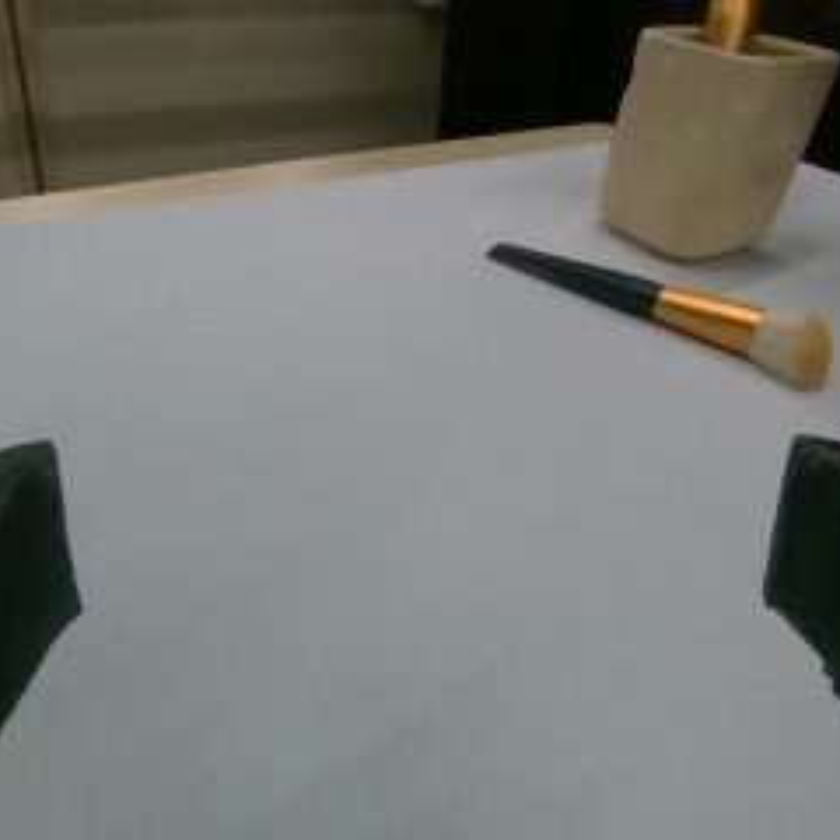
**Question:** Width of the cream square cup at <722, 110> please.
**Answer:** The cream square cup at <722, 110> measures 98mm across.

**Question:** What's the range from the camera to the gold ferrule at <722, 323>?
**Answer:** Measured from the camera, the gold ferrule at <722, 323> is 340mm away.

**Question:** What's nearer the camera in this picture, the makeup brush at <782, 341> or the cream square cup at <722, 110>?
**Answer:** In this photo, of the makeup brush at <782, 341> and the cream square cup at <722, 110>, the one closer to the camera is the makeup brush.

